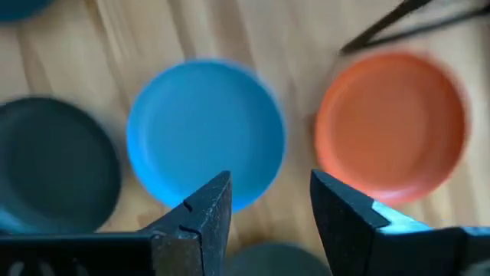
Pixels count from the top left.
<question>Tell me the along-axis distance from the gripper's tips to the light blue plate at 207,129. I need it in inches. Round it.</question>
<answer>About 9 in.</answer>
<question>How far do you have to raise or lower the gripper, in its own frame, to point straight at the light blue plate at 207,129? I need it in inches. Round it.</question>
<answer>Down: 2 in.</answer>
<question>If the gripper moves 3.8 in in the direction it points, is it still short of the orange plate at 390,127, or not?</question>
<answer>Yes.</answer>
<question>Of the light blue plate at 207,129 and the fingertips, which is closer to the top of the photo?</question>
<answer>The light blue plate at 207,129.</answer>
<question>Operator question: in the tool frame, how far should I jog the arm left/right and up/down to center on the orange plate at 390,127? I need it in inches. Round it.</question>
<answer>Right: 7 in / down: 2 in.</answer>
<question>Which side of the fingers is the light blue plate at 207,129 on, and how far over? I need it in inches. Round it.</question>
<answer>Left: 3 in.</answer>
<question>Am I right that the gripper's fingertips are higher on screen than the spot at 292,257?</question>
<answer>Yes.</answer>
